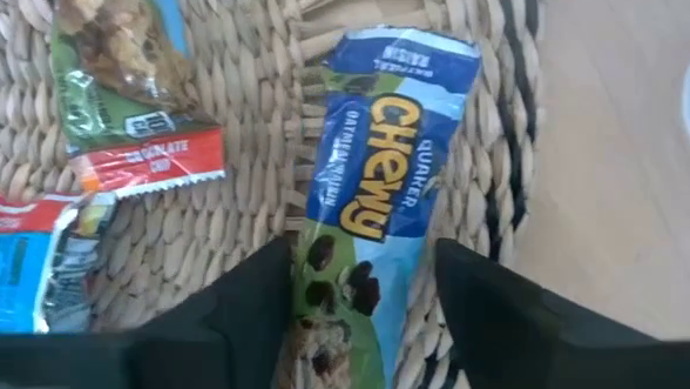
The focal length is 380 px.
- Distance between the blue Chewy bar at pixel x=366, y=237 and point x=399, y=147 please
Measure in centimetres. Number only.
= 2.1
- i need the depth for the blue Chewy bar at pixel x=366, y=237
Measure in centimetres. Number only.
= 8.6
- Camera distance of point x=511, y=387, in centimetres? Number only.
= 7.1
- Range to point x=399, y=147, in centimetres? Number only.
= 8.4
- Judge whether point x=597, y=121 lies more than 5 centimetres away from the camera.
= Yes
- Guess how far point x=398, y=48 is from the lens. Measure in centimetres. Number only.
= 8.5
